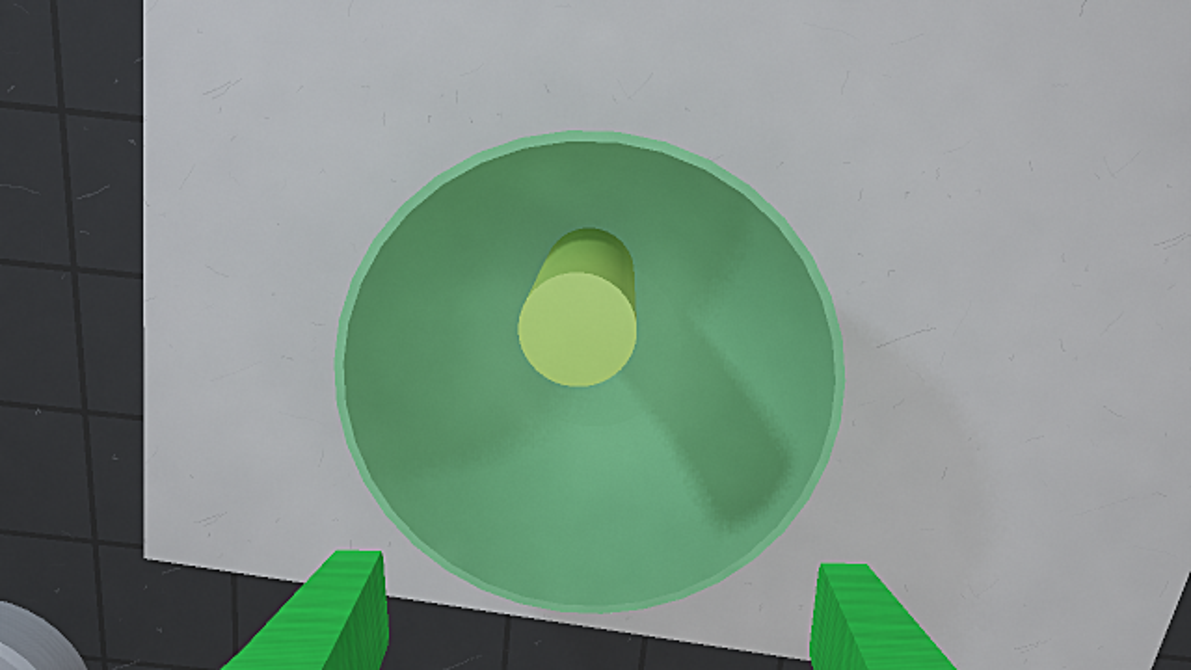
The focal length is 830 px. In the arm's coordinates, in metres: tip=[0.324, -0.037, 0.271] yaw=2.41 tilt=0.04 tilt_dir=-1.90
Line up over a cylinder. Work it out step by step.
Cylinder: at (581, 309)
Going straight down, the gripper lands at: (614, 309)
Error right in the image ~ -0.008 m
Error up in the image ~ 0.020 m
Image right, in the arm's axes = (cos(yaw), sin(yaw)) = (cos(2.41), sin(2.41)) = (-0.744, 0.668)
Image up, in the arm's axes = (-sin(yaw), cos(yaw)) = (-0.668, -0.744)
Move = error right * image right + error up * image up = -0.008 * (-0.744, 0.668) + 0.020 * (-0.668, -0.744) = (-0.007, -0.020) m
Target = tip + move = (0.324, -0.037) + (-0.007, -0.020) = (0.317, -0.057) m
Distance to move = sqrt((-0.007)**2 + (-0.020)**2) = 0.021 m
Lined up to begin with (within 0.02 m)? 0.021 >= 0.02, so no
